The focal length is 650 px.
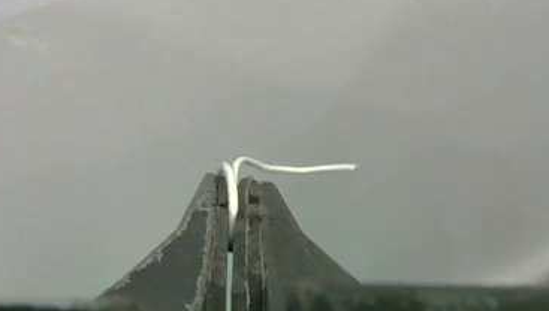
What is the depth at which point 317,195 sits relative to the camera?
739mm

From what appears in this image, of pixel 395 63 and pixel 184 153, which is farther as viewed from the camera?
pixel 395 63

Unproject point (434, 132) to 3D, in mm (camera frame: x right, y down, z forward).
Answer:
(189, -28, 770)

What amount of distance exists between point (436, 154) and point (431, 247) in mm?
134

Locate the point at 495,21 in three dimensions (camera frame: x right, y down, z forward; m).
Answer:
(0.254, -0.154, 0.740)

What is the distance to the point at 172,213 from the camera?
67.4 centimetres

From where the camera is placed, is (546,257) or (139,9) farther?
(546,257)

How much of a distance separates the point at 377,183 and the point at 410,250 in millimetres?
122

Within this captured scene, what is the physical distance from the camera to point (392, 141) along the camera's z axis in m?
0.751

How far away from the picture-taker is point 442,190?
0.815m

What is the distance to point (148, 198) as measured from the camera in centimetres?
65.5

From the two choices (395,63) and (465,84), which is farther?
(465,84)

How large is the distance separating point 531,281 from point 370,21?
498 millimetres

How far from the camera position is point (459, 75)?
2.462 ft

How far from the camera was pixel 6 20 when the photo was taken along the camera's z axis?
1.747 ft

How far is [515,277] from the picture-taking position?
94.0cm

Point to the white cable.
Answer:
(301, 166)

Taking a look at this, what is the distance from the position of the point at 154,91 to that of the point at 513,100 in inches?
17.75
